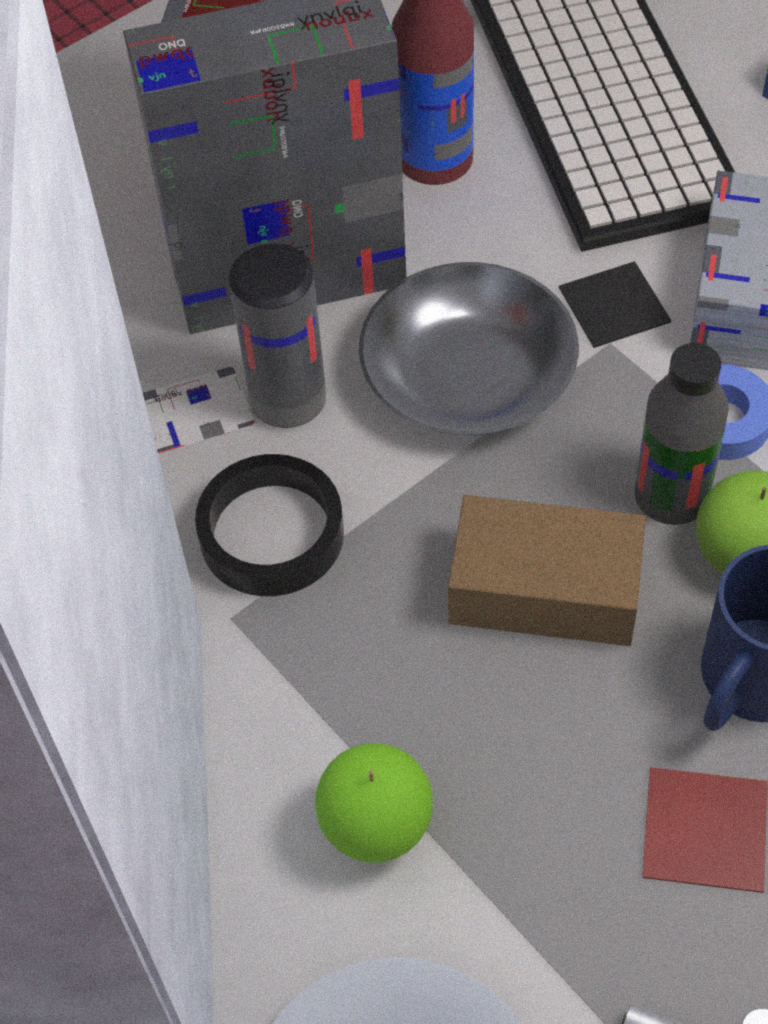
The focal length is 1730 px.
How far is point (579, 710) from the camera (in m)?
1.05
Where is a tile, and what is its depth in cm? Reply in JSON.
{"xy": [614, 304], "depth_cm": 122.5}
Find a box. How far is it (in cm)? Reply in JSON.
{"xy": [274, 144], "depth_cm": 109.8}
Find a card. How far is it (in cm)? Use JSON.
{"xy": [197, 409], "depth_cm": 119.0}
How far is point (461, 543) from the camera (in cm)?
106.7
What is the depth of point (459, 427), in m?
1.16
